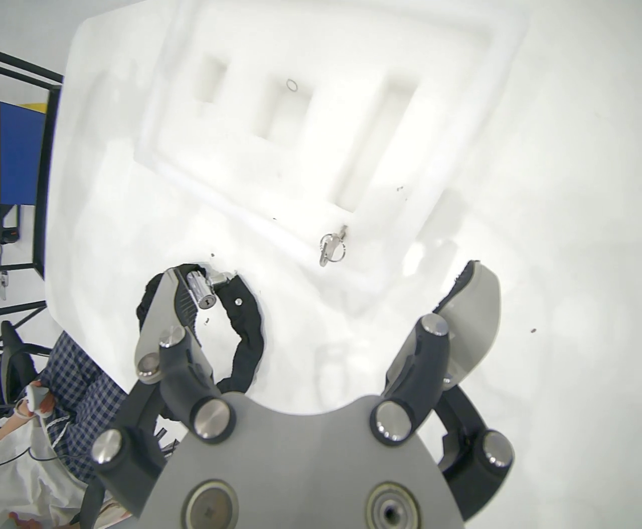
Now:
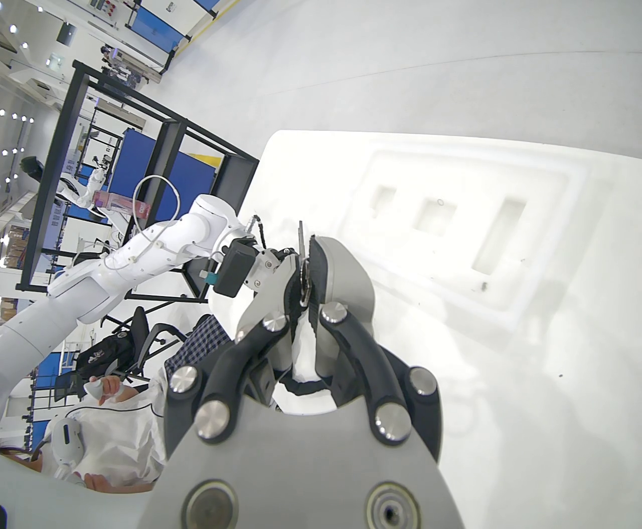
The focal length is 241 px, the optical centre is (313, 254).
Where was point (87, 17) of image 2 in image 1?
out of view
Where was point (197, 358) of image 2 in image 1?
[69, 378]
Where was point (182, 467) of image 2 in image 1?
on the gripper
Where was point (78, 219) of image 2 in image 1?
out of view
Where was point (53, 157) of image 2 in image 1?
out of view
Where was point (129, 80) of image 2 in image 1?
out of view
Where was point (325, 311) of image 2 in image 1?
moved
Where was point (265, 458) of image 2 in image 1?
on the gripper
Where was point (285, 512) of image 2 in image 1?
on the gripper
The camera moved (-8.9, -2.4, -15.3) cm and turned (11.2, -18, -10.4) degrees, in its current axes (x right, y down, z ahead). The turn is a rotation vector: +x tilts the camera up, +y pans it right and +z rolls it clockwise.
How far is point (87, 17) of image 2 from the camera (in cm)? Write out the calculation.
Match in image 1: out of view, so can't triangulate
Depth ≈ 344.7 cm
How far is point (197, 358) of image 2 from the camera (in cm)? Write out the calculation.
Match in image 1: (69, 378)
Lens distortion: too large to triangulate
Depth ≈ 86.2 cm
